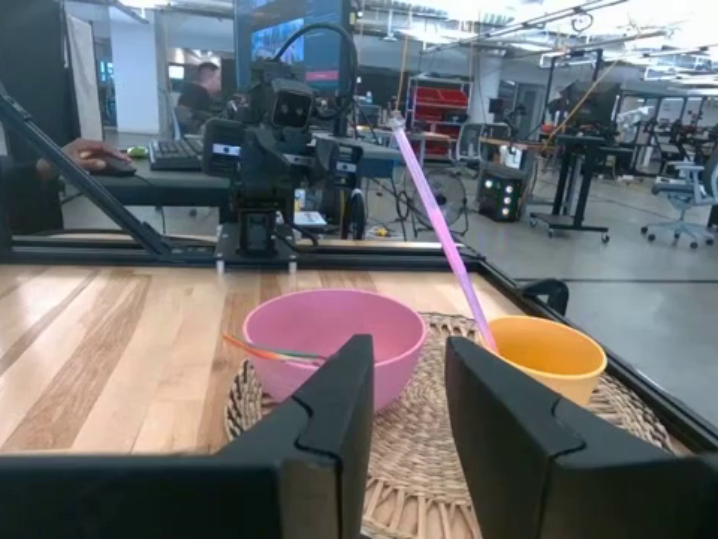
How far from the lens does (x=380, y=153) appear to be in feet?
4.091

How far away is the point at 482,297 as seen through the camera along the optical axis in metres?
0.722

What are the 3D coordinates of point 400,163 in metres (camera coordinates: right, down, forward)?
(0.109, -0.280, 1.288)

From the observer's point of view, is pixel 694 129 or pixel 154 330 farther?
pixel 694 129

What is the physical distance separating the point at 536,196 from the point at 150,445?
5.742 metres

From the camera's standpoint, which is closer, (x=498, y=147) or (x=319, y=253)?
(x=319, y=253)

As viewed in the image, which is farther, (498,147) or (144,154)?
(498,147)

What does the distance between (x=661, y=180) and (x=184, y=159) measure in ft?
17.527

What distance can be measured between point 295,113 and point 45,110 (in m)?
4.342

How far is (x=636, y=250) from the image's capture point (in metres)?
4.429

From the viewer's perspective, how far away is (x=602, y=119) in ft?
14.853

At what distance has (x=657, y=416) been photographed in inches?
16.93

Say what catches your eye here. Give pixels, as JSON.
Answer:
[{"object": "bowl", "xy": [334, 343]}]

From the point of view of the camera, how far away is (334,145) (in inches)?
22.72

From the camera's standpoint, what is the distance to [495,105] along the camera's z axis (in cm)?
545.1

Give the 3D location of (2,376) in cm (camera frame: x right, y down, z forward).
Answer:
(-31.7, 9.5, 43.2)

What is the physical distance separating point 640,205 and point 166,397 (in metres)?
6.522

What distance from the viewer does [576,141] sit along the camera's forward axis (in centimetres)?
442.3
